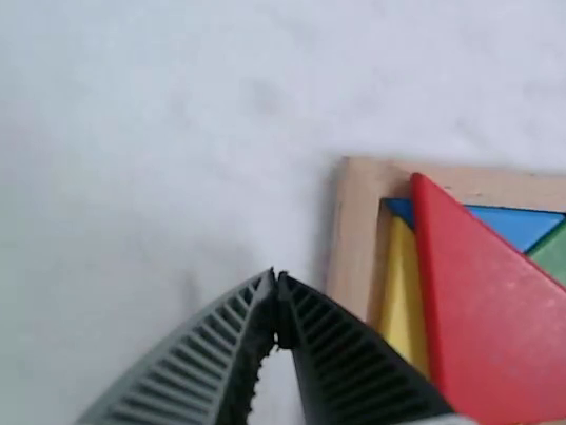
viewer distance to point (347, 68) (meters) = 0.12
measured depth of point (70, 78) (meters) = 0.12
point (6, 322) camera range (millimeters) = 129
